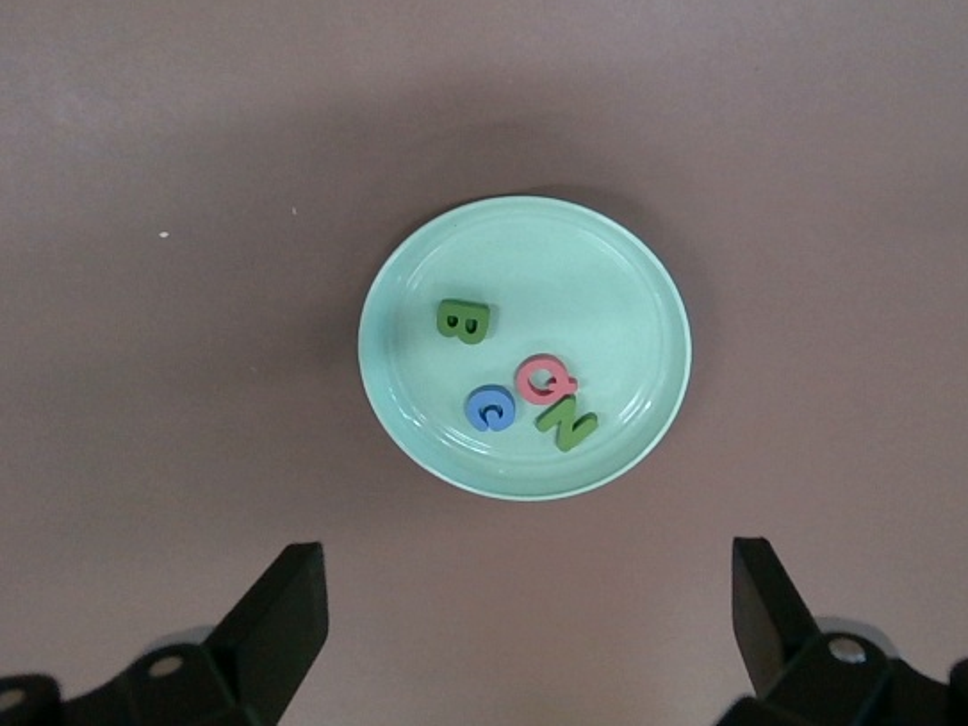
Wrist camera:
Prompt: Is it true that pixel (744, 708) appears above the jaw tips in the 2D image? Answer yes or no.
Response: No.

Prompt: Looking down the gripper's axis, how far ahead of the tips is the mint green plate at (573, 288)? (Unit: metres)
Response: About 0.262 metres.

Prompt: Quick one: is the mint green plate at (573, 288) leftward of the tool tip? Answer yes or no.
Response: No.

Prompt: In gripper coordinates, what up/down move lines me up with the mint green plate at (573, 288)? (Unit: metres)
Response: Up: 0.037 metres.

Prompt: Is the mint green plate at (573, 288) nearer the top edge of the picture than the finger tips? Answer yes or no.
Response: Yes.

